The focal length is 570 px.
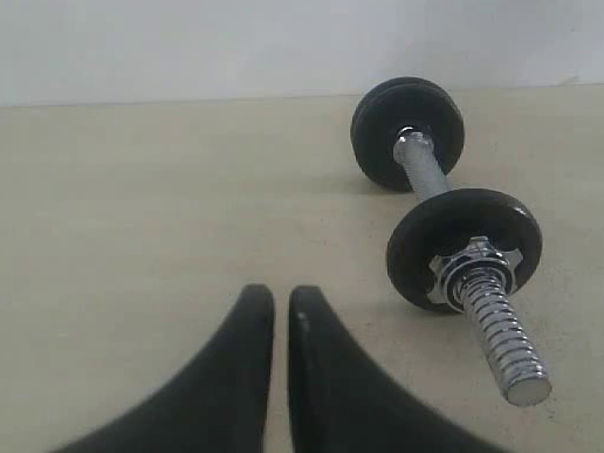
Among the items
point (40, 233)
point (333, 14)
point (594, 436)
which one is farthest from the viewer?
point (333, 14)

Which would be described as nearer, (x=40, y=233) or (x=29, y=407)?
(x=29, y=407)

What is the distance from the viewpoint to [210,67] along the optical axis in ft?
1.745

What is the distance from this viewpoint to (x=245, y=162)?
46.4cm

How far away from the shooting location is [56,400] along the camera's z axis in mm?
283

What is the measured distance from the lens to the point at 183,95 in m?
0.548

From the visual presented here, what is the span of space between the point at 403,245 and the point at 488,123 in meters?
0.272

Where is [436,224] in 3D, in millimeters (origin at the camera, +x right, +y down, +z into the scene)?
(66, -1, 284)

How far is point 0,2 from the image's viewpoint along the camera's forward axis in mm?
485

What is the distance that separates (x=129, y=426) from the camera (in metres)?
0.073

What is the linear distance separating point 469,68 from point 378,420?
53.4 cm

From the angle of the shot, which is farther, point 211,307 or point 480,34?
point 480,34

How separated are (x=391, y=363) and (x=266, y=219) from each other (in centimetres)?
14.4

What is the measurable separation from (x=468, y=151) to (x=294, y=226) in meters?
0.174

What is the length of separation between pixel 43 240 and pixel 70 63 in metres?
0.214

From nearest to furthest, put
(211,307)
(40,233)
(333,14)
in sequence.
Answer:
1. (211,307)
2. (40,233)
3. (333,14)

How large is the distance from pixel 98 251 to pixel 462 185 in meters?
0.261

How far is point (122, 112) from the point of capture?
0.543m

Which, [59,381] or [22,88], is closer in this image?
[59,381]

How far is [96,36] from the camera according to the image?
50.7 cm

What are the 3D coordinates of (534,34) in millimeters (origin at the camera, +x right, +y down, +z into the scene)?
(218, -180, 540)

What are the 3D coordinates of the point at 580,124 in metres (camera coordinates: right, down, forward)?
(0.244, -0.090, 0.510)

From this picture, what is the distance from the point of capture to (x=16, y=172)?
1.493 feet
